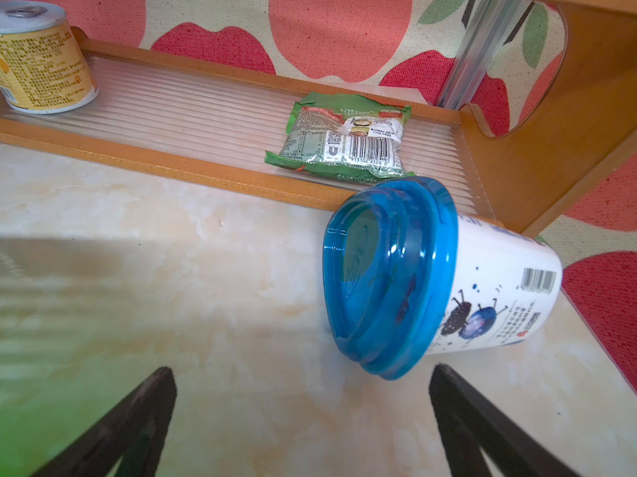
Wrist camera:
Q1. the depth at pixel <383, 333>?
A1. Roughly 5.0 inches

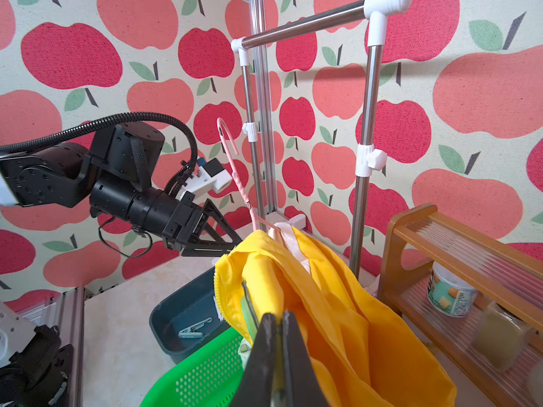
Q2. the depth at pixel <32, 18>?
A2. Roughly 19.2 inches

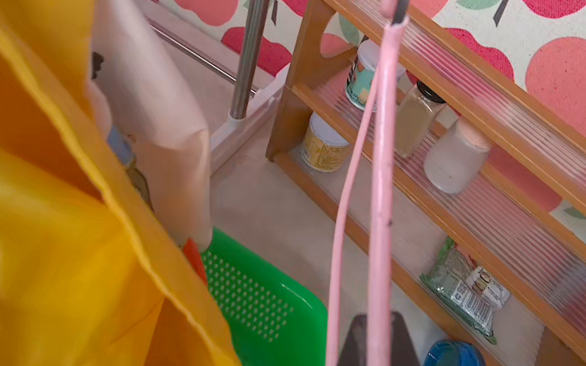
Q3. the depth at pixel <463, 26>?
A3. Roughly 20.9 inches

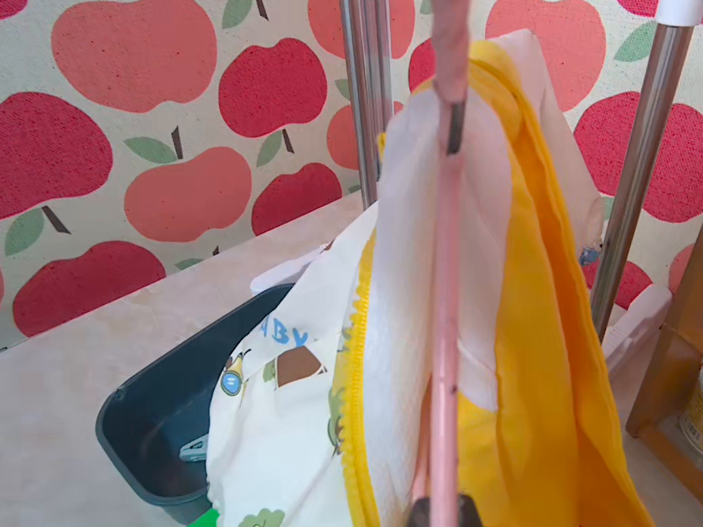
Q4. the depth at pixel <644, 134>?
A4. Roughly 11.4 inches

